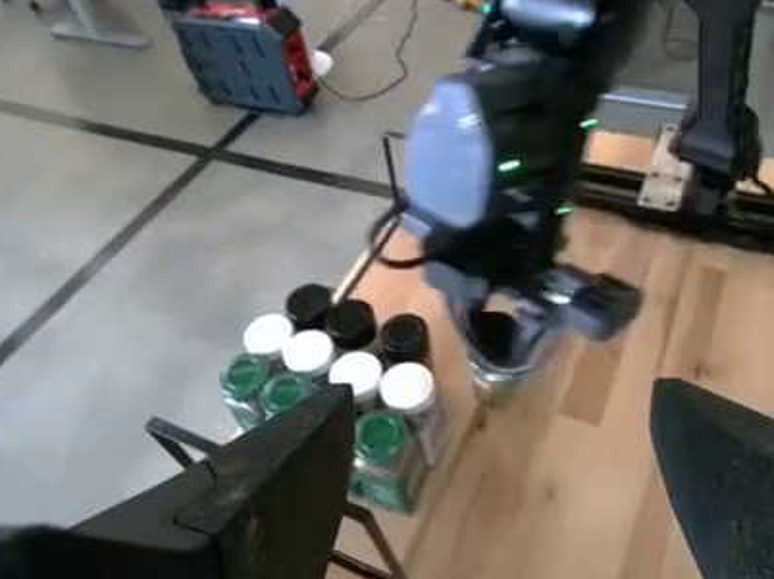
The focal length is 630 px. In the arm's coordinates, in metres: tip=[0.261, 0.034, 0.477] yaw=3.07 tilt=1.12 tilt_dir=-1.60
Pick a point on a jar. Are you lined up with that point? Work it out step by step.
Jar: pixel (407, 383)
Spot straight below the gripper: below the picture
Gap right in the picture ≈ -0.068 m
Gap up in the picture ≈ 0.250 m
Picture right, in the arm's axes = (cos(yaw), sin(yaw)) = (cos(3.07), sin(3.07)) = (-0.997, 0.072)
Picture up, in the arm's axes = (-sin(yaw), cos(yaw)) = (-0.072, -0.997)
Move = gap right × picture right + gap up × picture up = -0.068 × (-0.997, 0.072) + 0.250 × (-0.072, -0.997) = (0.050, -0.254) m
Goal = tip + move = (0.261, 0.034) + (0.050, -0.254) = (0.311, -0.220) m
Length of the move = √(0.050² + (-0.254)²) = 0.259 m
Lined up (within 0.02 m)? 0.259 ≥ 0.02, so no
